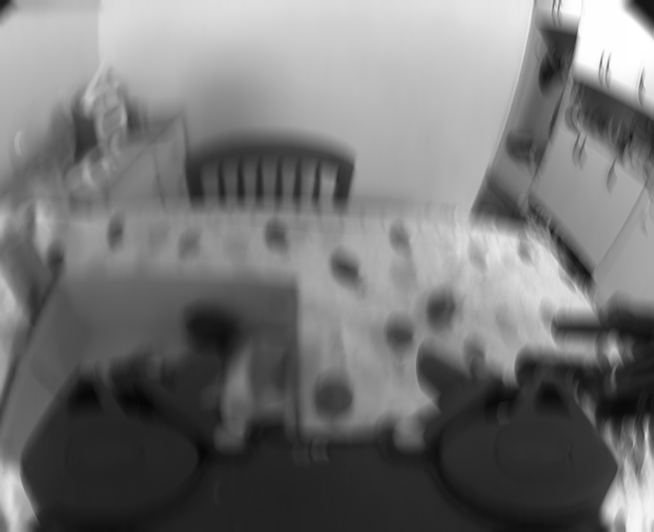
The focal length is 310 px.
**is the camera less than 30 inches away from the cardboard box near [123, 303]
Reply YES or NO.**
YES.

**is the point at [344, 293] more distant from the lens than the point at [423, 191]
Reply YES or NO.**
NO.

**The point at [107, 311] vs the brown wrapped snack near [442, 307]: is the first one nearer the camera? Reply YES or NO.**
YES.

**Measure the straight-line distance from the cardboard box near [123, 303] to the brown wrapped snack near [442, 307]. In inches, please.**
15.3 inches.

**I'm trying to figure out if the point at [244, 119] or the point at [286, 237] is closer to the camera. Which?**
The point at [286, 237].

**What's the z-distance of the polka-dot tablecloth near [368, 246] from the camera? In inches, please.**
19.3 inches.

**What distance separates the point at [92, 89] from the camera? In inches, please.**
24.6 inches.

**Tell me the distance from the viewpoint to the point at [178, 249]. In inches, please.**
17.4 inches.

